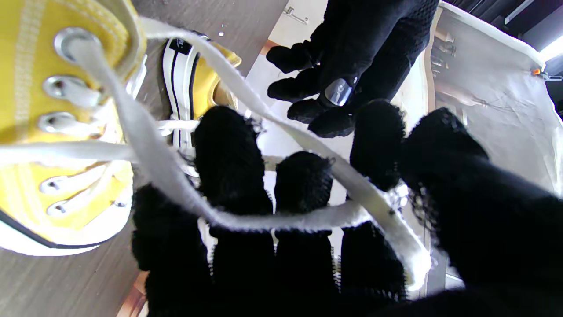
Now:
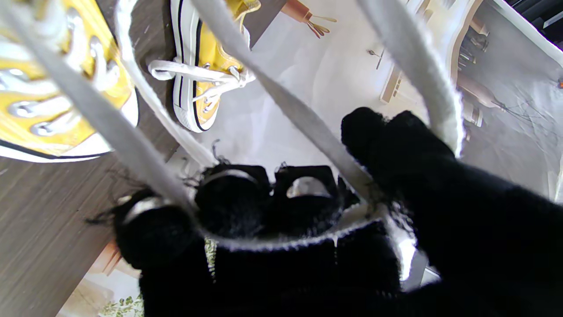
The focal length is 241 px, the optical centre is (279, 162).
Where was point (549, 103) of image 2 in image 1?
[527, 92]
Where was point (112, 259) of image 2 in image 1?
out of view
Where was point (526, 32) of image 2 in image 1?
[488, 33]
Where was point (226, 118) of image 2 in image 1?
hidden
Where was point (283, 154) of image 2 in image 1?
hidden
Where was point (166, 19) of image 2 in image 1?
[161, 85]
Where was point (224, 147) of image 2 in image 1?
hidden
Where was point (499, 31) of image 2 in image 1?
[463, 35]
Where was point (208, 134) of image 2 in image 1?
hidden
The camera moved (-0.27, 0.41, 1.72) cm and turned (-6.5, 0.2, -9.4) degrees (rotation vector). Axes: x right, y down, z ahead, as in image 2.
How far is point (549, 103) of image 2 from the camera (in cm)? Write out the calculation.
In image 1: (527, 92)
Lens distortion: too large to triangulate
Depth ≈ 82.8 cm
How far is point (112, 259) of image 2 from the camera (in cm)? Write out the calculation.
In image 1: out of view, so can't triangulate
Depth ≈ 39.0 cm
